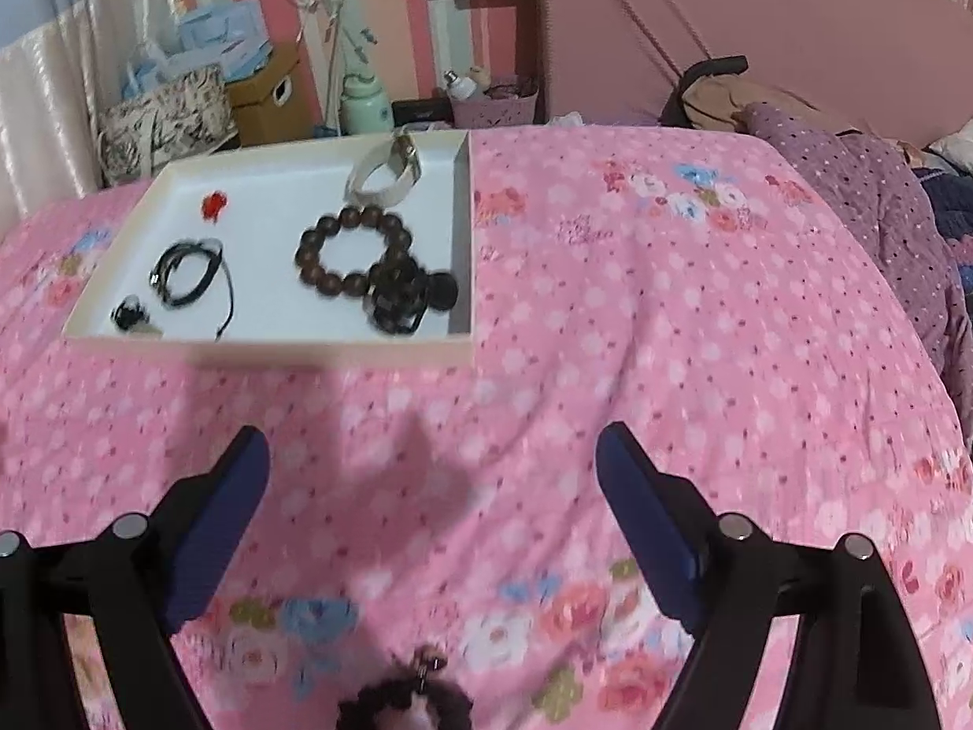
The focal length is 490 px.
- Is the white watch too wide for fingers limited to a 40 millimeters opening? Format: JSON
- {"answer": true}
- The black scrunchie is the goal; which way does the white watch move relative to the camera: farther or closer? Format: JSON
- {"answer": "closer"}
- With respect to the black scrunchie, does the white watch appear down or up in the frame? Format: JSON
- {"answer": "up"}
